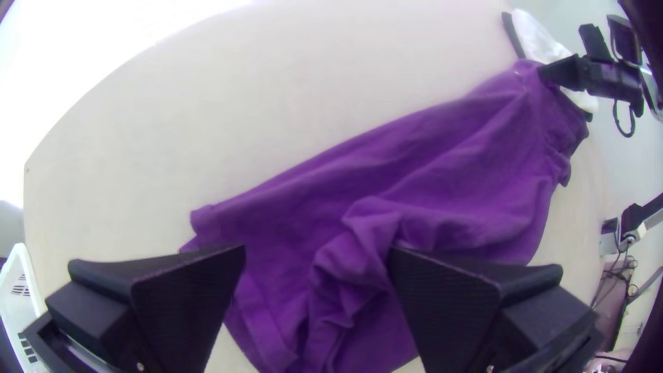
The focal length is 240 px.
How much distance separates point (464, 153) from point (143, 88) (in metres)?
0.315

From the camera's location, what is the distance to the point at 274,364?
0.129m

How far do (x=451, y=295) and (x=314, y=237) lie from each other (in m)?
0.095

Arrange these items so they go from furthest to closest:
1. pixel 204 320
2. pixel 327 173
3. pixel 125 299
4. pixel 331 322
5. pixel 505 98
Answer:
pixel 505 98 → pixel 327 173 → pixel 331 322 → pixel 204 320 → pixel 125 299

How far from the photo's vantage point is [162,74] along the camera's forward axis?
0.197 meters

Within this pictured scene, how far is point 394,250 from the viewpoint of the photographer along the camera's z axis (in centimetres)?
10.2

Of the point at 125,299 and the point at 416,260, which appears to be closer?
the point at 125,299

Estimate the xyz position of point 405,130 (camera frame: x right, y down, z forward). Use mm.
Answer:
(70, -48, 173)

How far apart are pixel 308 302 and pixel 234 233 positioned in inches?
2.47

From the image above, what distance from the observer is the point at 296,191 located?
0.147m

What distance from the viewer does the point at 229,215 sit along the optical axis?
0.462 feet

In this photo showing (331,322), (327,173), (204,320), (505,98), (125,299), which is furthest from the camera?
(505,98)

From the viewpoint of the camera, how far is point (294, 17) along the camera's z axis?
22.8 cm

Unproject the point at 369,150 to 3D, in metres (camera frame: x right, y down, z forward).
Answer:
(0.039, -0.029, 0.167)

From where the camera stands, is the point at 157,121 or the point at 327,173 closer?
the point at 327,173

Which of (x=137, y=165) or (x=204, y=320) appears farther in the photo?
(x=137, y=165)

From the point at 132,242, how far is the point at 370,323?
20.0cm

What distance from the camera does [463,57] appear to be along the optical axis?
24.3 cm

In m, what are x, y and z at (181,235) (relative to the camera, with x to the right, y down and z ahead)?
(-0.104, 0.035, 0.164)

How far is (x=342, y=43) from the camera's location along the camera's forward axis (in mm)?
222

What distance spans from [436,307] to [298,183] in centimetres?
10.7

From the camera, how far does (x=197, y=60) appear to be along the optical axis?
0.203m

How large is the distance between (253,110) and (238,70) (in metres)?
0.053
